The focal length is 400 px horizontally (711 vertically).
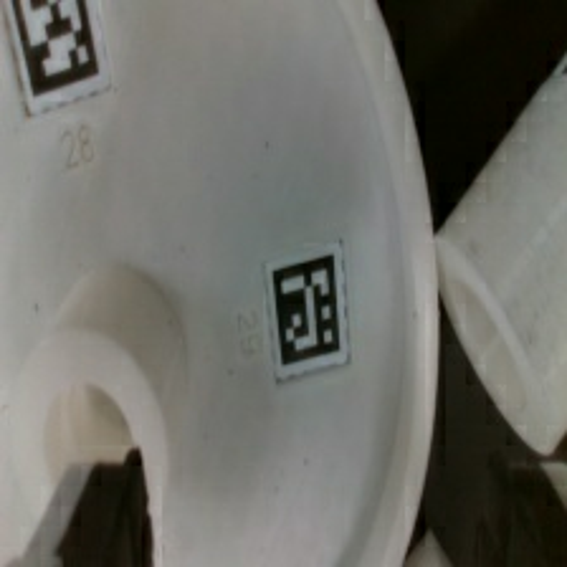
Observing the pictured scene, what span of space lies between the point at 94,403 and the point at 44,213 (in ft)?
0.119

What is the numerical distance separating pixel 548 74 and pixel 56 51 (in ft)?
0.478

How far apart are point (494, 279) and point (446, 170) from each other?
0.123ft

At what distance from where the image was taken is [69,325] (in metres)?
0.106

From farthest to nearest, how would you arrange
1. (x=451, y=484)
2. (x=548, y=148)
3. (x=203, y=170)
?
(x=451, y=484)
(x=203, y=170)
(x=548, y=148)

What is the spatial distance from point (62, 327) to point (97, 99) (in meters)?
0.038

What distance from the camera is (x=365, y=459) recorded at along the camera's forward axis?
5.69 inches

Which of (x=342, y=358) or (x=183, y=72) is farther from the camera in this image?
(x=342, y=358)

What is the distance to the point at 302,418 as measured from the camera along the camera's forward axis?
0.463ft

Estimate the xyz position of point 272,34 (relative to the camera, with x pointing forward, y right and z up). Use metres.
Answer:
(0.115, -0.004, 0.039)

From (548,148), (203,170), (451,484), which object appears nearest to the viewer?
(548,148)

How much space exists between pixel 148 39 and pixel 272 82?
0.036 metres

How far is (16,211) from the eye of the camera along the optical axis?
12.1cm

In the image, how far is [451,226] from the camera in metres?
0.108

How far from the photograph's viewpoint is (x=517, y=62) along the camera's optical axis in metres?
0.122

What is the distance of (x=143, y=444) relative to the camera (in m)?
0.109

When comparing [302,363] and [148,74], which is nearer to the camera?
[148,74]

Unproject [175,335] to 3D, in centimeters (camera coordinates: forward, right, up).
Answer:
(12.7, -3.6, -1.0)

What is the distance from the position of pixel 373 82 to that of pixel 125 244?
3.12 inches

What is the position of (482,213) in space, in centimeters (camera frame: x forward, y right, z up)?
(10.4, 5.0, 0.9)

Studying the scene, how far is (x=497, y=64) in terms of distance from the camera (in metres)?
0.122

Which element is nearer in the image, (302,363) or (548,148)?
(548,148)

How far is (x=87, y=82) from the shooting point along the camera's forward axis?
116 mm
